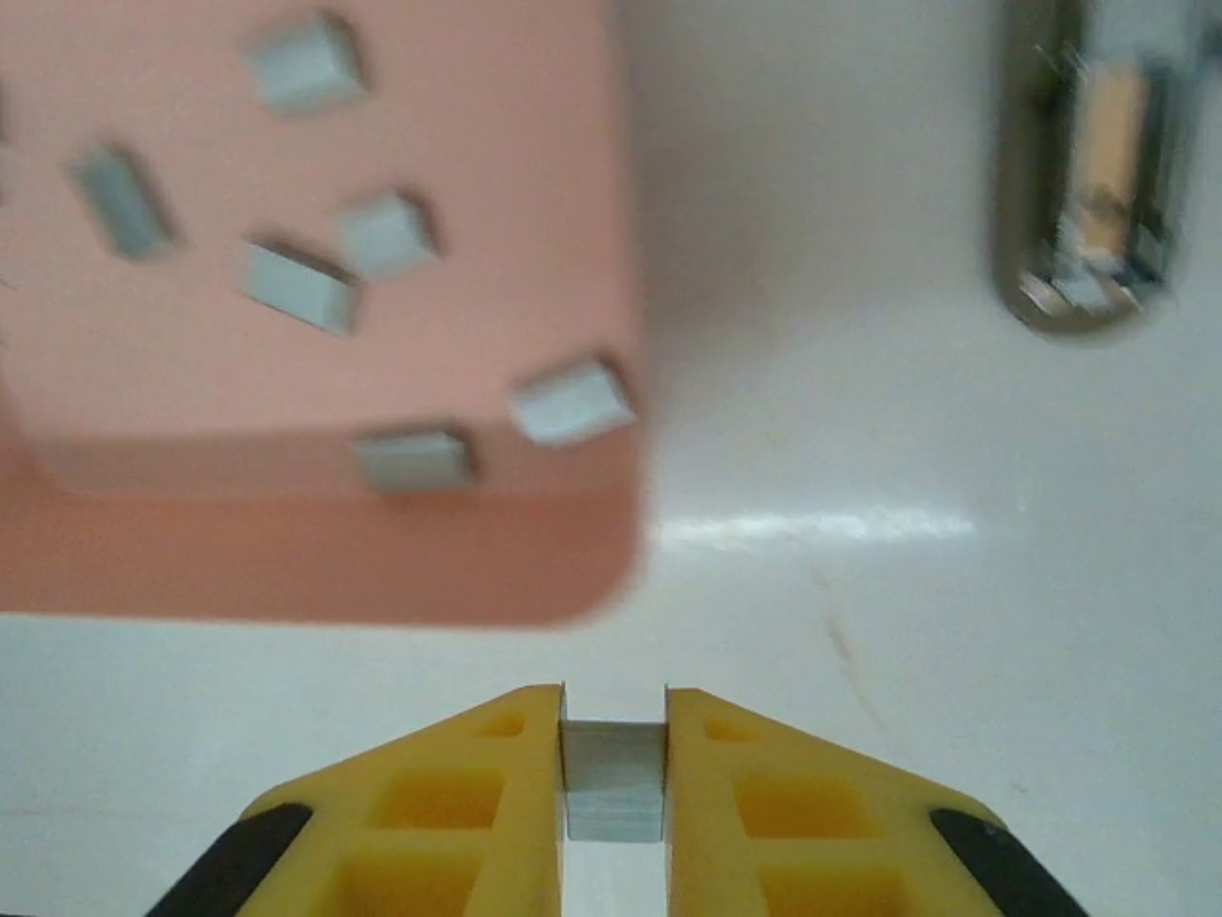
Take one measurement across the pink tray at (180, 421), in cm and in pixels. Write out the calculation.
Physical span ~ 9.9 cm
Edge pixels: (320, 113), (320, 619)
Span in the image = 619 - 113 = 506 px
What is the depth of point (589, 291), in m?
0.149
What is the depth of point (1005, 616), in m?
0.158
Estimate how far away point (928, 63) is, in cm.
12.5
